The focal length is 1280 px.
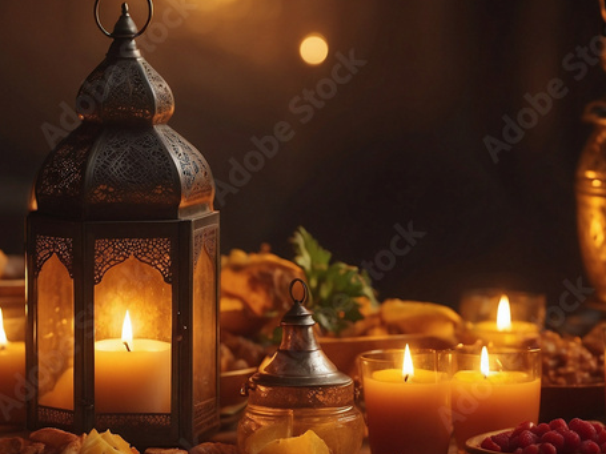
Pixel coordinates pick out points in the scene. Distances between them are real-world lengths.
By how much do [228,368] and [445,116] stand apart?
82.2 inches

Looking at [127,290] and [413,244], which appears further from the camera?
[413,244]

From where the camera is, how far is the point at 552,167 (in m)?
4.67

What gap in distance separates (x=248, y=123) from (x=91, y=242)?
2.49 meters

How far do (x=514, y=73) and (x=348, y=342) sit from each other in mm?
1952

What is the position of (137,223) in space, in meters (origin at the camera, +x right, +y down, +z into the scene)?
(-0.31, -0.01, 2.43)

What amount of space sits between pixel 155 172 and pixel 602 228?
1355 millimetres

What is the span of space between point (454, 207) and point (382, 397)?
7.71 feet

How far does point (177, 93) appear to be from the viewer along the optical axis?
189 inches

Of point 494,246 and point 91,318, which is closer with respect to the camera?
point 91,318

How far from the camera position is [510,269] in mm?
4773

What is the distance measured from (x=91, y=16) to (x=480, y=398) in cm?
263

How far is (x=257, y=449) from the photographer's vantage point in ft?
7.92

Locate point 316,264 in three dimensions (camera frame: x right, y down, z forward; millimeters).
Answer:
(33, 93, 3206)

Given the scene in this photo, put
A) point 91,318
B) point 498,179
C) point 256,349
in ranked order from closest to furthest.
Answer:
1. point 91,318
2. point 256,349
3. point 498,179

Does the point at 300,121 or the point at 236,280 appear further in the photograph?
the point at 300,121

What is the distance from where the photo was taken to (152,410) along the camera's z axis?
2488 millimetres

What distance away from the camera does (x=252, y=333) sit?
317 cm

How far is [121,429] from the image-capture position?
97.5 inches

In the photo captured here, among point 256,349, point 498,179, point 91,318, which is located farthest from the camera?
point 498,179

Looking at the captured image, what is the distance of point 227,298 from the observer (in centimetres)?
316

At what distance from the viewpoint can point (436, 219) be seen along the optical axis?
15.7ft

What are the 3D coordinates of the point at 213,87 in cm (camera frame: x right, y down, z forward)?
(-34, -53, 483)
